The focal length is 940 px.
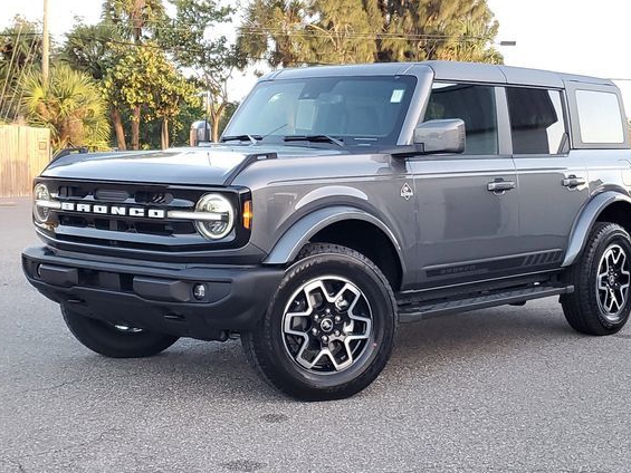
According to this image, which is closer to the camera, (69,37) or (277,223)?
(277,223)

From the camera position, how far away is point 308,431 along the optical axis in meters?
4.66

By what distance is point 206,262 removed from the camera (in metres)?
4.91

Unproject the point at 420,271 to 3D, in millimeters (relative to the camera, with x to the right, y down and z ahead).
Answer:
(640, 215, 5743)

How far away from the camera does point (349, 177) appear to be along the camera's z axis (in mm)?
5335

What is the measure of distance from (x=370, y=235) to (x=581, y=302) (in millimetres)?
2192

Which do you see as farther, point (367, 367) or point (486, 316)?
point (486, 316)

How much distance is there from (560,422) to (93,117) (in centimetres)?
2702

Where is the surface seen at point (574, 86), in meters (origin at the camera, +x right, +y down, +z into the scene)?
(2.01, -1.17, 7.29)

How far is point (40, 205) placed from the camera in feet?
18.7

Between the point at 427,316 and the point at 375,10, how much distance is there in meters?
39.4

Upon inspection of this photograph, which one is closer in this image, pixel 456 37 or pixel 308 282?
pixel 308 282

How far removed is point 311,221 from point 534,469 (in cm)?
177

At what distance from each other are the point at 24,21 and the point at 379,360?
3536cm

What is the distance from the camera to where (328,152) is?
5.51 m

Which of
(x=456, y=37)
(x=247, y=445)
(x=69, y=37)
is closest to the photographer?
(x=247, y=445)

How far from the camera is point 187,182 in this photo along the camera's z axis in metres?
4.91

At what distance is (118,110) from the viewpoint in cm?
4150

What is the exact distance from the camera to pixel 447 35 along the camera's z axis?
1710 inches

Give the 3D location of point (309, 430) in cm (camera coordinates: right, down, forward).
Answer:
(-3, 96, 468)

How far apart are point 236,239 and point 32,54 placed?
100 ft

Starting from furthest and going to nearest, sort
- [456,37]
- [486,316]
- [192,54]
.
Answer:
[192,54] > [456,37] > [486,316]

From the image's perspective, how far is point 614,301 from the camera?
7.24 metres
